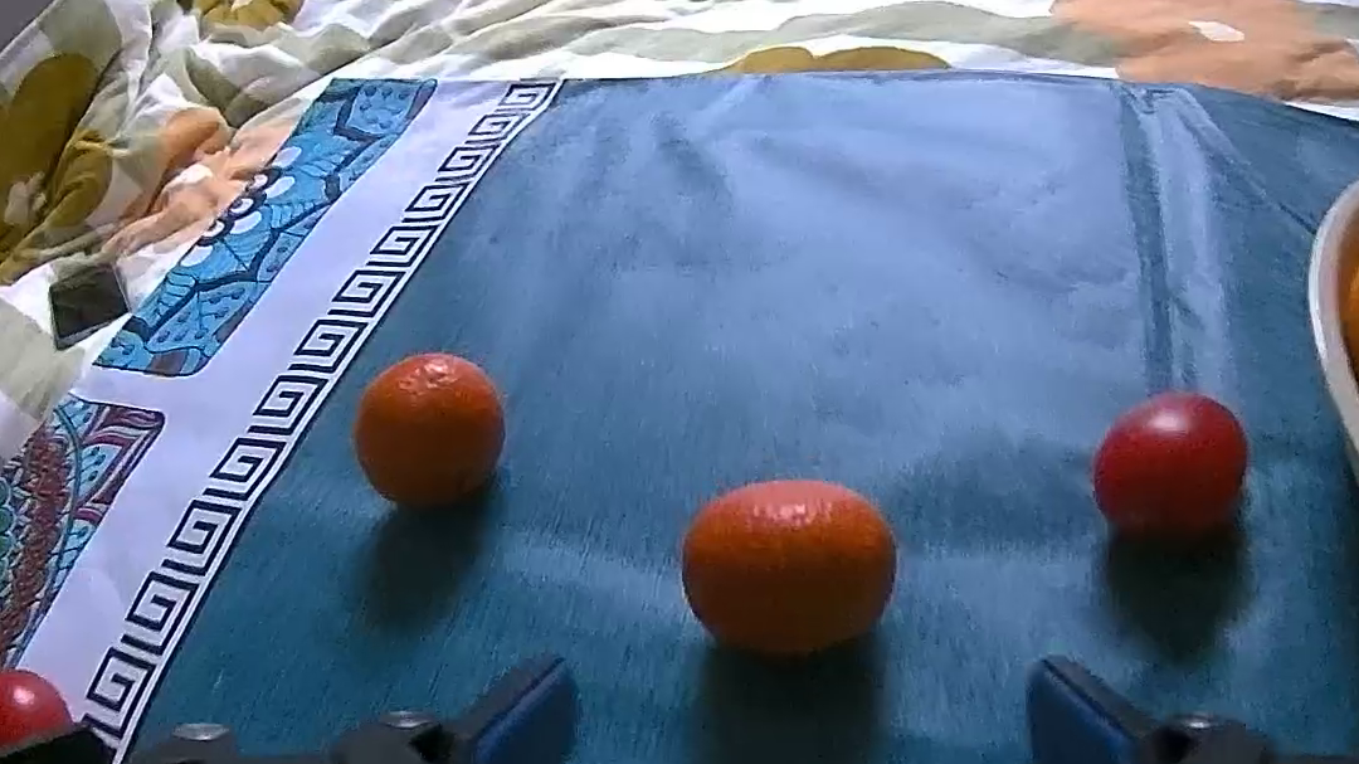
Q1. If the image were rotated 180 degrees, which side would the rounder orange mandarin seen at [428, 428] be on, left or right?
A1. Right.

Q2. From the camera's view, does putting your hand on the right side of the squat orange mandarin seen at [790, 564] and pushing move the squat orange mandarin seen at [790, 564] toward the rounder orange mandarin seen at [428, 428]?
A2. Yes.

